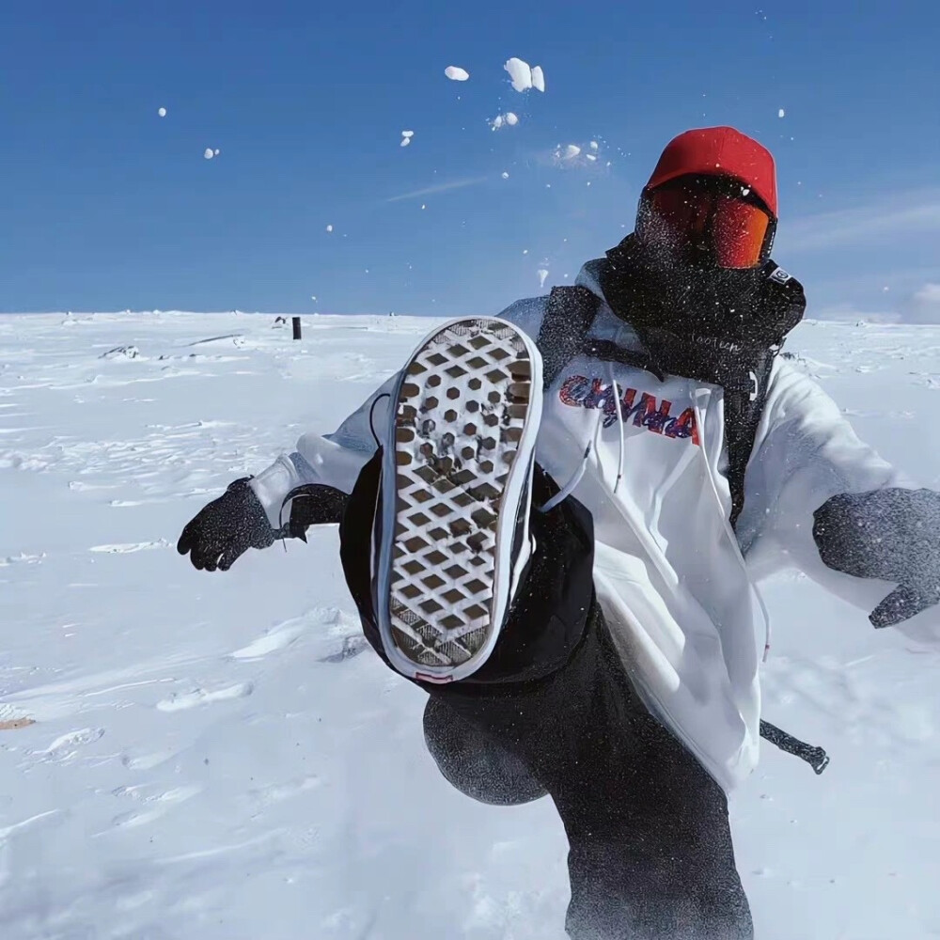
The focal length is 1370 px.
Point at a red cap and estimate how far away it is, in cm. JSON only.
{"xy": [719, 161], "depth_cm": 197.4}
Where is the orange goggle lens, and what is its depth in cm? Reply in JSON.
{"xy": [711, 224], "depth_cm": 197.0}
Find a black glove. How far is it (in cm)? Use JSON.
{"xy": [227, 528], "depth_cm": 205.3}
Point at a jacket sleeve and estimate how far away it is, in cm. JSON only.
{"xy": [352, 438], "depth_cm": 209.1}
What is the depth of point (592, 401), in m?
1.970
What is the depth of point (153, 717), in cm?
264.5
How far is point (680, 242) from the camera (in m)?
1.982
